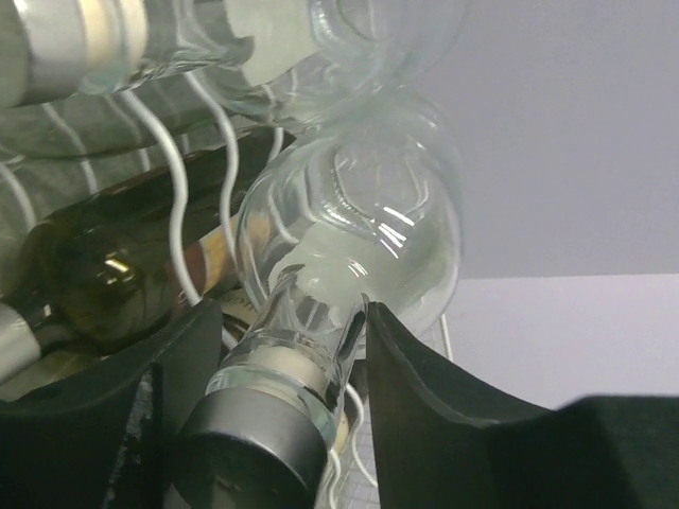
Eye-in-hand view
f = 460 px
What's the depth of point column 216, row 308 in this frame (centimetres)? -> approx. 14.0cm
Is point column 139, row 202 set back farther from the camera than point column 558, row 380? (yes/no) -> no
How far away from the viewer does point column 596, row 137 sit (centimetres)? -> approx. 46.6cm
If I'm looking through this camera, how far away is point column 191, row 487 (centimetres)? -> approx. 9.0cm
